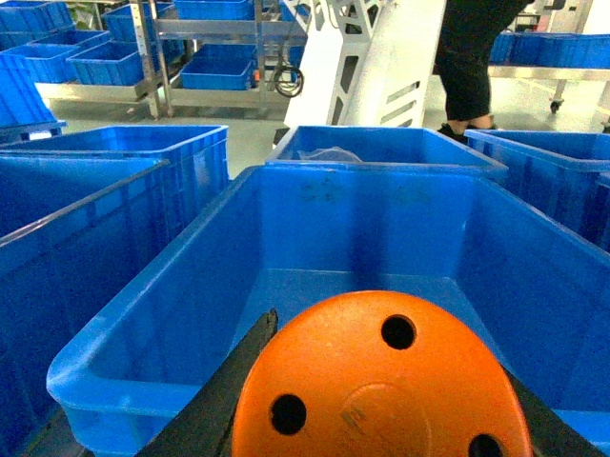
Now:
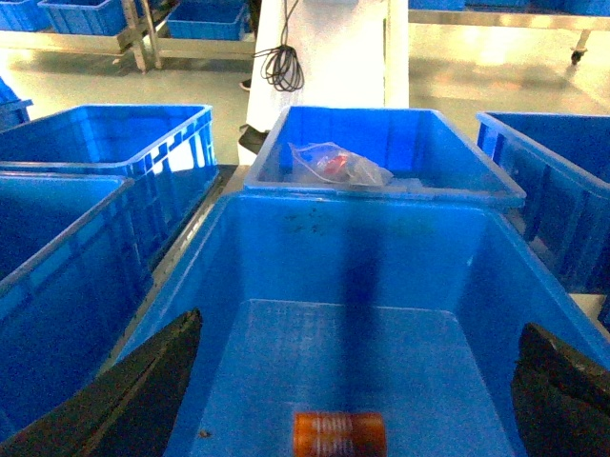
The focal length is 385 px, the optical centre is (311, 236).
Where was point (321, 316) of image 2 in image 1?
[332, 281]
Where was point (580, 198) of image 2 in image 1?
[557, 177]
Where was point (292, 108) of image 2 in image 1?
[300, 126]
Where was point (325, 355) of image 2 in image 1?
hidden
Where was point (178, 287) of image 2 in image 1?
[220, 207]
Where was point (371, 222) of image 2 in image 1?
[376, 190]
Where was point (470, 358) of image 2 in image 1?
[469, 308]
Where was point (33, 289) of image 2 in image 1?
[94, 219]
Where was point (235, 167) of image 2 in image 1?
hidden
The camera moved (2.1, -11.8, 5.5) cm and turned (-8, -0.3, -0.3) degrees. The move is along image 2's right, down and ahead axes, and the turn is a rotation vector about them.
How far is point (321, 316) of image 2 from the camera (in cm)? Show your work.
In image 1: (332, 281)
Lens distortion: small
Without the rotation = (332, 281) rotated by (8, 0.3, 0.3) degrees = (334, 227)
Shift in y = 227 - 316 = -89 px
Pixels from centre = 227 - 236 = -9 px
Depth = (focal length * move down - pixels from centre * move ahead) / shift = (385 * (-11.8) - (-9) * 5.5) / (-89) = (-4543 - (-49.5)) / (-89) = -4493.5 / (-89) = 50.5 cm
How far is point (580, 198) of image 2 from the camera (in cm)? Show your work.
In image 1: (557, 177)
Lens distortion: small
Without the rotation = (557, 177) rotated by (8, 0.3, 0.3) degrees = (568, 121)
Shift in y = 121 - 198 = -77 px
Pixels from centre = 121 - 236 = -115 px
Depth = (focal length * move down - pixels from centre * move ahead) / shift = (385 * (-11.8) - (-115) * 5.5) / (-77) = (-4543 - (-632.5)) / (-77) = -3910.5 / (-77) = 50.8 cm
